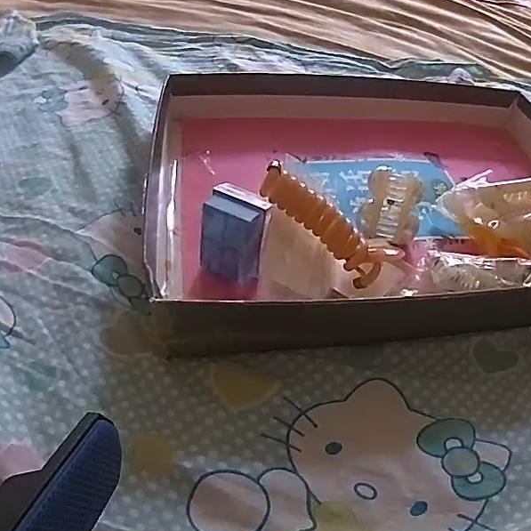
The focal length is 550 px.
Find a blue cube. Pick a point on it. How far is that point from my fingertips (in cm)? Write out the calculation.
Where the fingertips would meet: at (338, 414), depth: about 13.1 cm
Blue cube: at (235, 234), depth: about 26.9 cm
Forward = object depth - fingertip depth = 26.9 - 13.1 = 13.8 cm
Right of the fingertips: about -5.1 cm
Down from the fingertips: about -5.3 cm
Distance = sqrt(forward^2 + right^2 + down^2) = sqrt(13.8^2 + (-5.1)^2 + (-5.3)^2) = 15.6 cm
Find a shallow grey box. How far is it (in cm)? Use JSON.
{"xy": [404, 318], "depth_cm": 26.1}
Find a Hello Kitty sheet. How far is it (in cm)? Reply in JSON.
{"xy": [341, 487], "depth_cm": 21.6}
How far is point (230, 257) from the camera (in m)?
0.277
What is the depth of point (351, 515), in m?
0.208
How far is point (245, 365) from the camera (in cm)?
25.2
